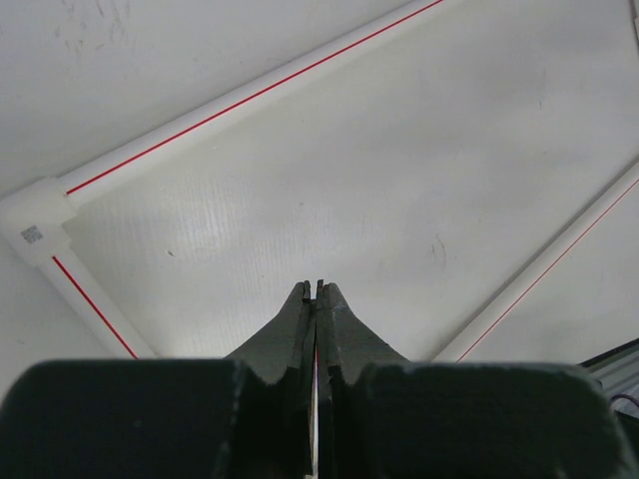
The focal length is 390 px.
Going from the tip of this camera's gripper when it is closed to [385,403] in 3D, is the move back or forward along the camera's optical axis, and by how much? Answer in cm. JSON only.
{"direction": "back", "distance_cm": 11.5}

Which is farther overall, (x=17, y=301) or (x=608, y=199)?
(x=608, y=199)

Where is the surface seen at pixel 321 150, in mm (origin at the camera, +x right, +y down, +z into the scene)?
(-1, -98, 402)

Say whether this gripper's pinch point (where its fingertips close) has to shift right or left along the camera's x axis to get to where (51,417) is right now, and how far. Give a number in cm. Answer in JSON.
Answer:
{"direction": "left", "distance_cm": 2.0}

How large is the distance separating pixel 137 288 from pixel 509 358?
490 millimetres

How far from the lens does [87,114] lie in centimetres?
30.9

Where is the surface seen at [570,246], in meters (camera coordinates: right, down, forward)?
(0.368, 0.002, 0.576)

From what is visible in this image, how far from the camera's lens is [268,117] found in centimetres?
37.4

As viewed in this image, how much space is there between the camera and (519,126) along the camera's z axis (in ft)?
1.732

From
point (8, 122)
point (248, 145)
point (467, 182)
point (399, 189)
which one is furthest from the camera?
point (467, 182)

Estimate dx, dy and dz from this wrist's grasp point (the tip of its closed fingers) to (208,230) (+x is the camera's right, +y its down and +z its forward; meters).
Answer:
(-0.103, -0.032, 0.208)

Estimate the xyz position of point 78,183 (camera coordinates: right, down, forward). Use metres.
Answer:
(-0.181, -0.046, 0.287)

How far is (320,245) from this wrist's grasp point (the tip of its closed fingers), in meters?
0.260

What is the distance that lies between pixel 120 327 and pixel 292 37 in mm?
306

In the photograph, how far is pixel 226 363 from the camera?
1.39 inches

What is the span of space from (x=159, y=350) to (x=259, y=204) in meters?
0.161

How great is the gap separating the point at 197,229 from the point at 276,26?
20.6 cm

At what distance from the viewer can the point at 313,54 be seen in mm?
376

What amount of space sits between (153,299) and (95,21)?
0.754ft

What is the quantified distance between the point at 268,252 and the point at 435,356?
0.840 ft

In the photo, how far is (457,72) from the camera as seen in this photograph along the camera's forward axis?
47.3 centimetres

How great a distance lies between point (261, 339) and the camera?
9.1 centimetres

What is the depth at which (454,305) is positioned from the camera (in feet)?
1.634

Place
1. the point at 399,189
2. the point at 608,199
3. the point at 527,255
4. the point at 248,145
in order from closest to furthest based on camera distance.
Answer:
the point at 248,145
the point at 399,189
the point at 527,255
the point at 608,199

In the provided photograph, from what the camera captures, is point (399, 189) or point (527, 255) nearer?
point (399, 189)

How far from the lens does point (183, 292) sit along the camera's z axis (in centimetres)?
35.2

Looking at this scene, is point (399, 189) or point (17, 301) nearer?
point (17, 301)
